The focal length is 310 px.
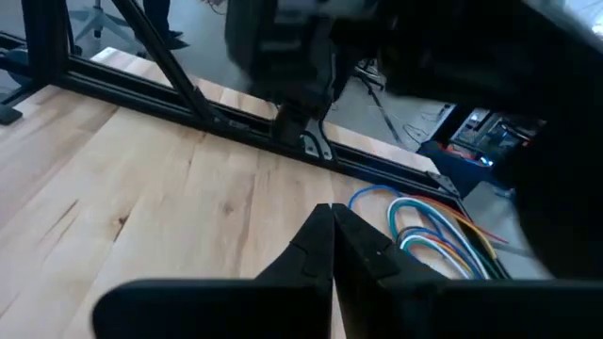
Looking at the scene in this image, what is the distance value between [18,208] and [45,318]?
0.12 metres

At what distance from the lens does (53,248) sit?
10.73 inches

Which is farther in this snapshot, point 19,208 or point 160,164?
point 160,164

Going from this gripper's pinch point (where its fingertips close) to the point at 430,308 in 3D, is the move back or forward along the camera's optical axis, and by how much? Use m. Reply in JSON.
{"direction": "back", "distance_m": 0.072}

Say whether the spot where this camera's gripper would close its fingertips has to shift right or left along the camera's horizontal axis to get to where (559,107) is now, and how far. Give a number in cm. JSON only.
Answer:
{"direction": "right", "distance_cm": 7.5}

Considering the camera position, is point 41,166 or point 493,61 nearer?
point 493,61

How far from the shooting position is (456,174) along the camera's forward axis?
214.4cm

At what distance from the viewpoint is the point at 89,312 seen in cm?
24.6

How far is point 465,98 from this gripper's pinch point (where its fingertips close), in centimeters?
6.7

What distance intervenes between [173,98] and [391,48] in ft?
1.53

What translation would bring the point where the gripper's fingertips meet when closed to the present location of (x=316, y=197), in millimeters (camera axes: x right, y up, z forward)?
(14, -30, 369)

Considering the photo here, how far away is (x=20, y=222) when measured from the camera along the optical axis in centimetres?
27.8

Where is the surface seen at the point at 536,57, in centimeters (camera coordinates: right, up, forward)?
(7.6, 3.5, 9.7)

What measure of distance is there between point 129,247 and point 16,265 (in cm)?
8.3

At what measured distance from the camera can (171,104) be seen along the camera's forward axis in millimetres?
487

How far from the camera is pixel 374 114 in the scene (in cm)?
317.0

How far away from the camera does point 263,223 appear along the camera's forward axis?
1.294 ft

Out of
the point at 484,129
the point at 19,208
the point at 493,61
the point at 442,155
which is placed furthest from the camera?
the point at 484,129

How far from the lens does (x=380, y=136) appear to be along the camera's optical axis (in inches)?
109.76

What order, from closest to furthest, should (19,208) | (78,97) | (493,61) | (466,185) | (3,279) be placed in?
(493,61) < (3,279) < (19,208) < (78,97) < (466,185)

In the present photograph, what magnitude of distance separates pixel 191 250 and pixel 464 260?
422mm

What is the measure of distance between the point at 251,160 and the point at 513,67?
1.359 feet

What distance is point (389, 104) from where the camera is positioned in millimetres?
3633

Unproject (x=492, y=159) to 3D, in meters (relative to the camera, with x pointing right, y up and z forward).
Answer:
(1.900, 0.067, 2.979)

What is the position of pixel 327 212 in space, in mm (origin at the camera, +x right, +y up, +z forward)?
(8, -14, 95)

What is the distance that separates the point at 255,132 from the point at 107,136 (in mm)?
215

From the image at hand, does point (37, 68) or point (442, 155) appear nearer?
point (37, 68)
